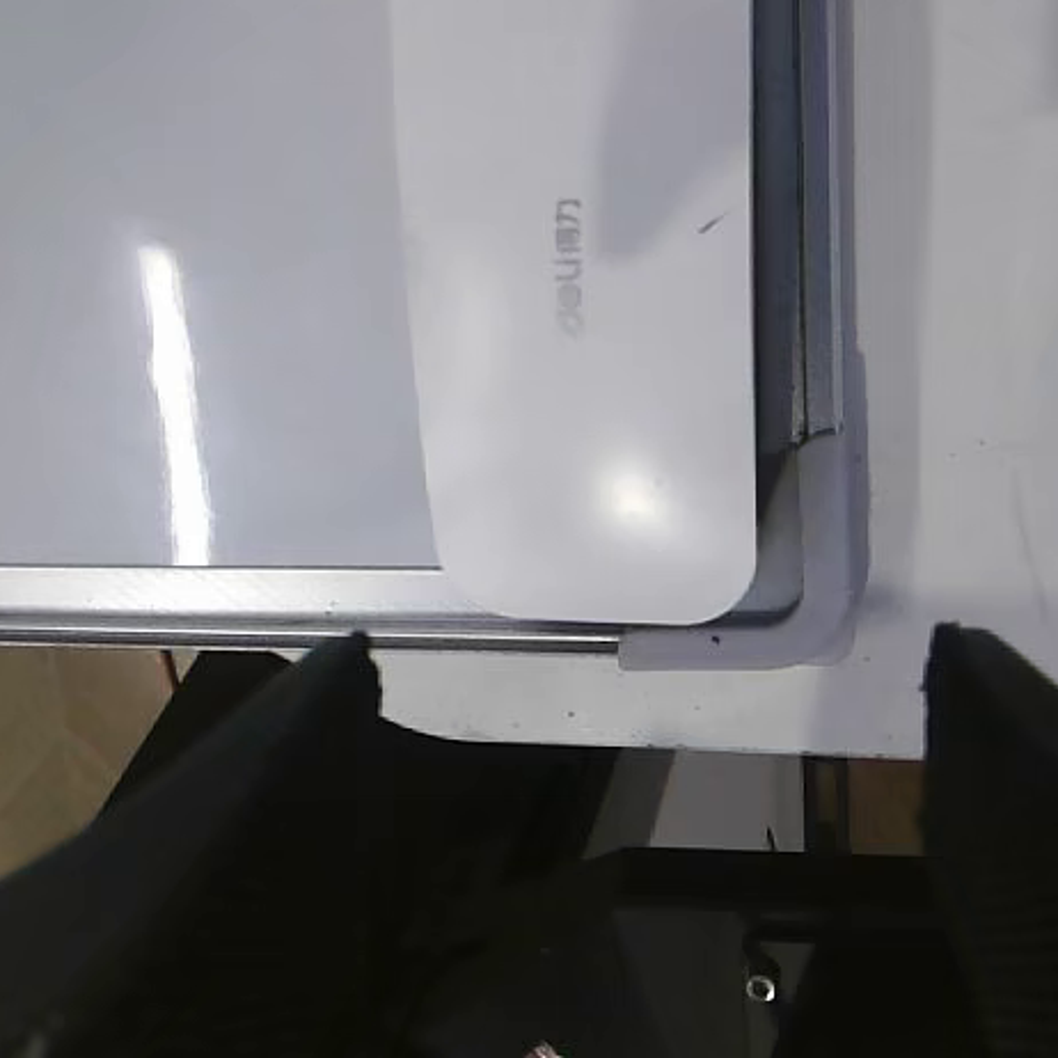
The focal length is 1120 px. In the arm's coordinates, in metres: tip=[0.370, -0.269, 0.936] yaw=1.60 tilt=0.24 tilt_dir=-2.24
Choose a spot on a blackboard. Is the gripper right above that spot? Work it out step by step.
Blackboard: pixel (800, 301)
Going straight down, the gripper lands at: (718, 490)
Error right in the picture ≈ 0.012 m
Error up in the picture ≈ 0.030 m
Picture right, in the arm's axes = (cos(yaw), sin(yaw)) = (cos(1.60), sin(1.60)) = (-0.029, 1.000)
Picture up, in the arm's axes = (-sin(yaw), cos(yaw)) = (-1.000, -0.029)
Move = error right × picture right + error up × picture up = 0.012 × (-0.029, 1.000) + 0.030 × (-1.000, -0.029) = (-0.030, 0.011) m
Target = tip + move = (0.370, -0.269) + (-0.030, 0.011) = (0.340, -0.258) m
Length of the move = √((-0.030)² + 0.011²) = 0.032 m
Lined up (within 0.02 m)? 0.032 ≥ 0.02, so no
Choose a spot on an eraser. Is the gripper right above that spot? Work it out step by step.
Eraser: pixel (571, 259)
Going straight down, the gripper lands at: (718, 490)
Error right in the picture ≈ -0.026 m
Error up in the picture ≈ 0.040 m
Picture right, in the arm's axes = (cos(yaw), sin(yaw)) = (cos(1.60), sin(1.60)) = (-0.029, 1.000)
Picture up, in the arm's axes = (-sin(yaw), cos(yaw)) = (-1.000, -0.029)
Move = error right × picture right + error up × picture up = -0.026 × (-0.029, 1.000) + 0.040 × (-1.000, -0.029) = (-0.039, -0.027) m
Target = tip + move = (0.370, -0.269) + (-0.039, -0.027) = (0.331, -0.296) m
Length of the move = √((-0.039)² + (-0.027)²) = 0.047 m
Lined up (within 0.02 m)? 0.047 ≥ 0.02, so no
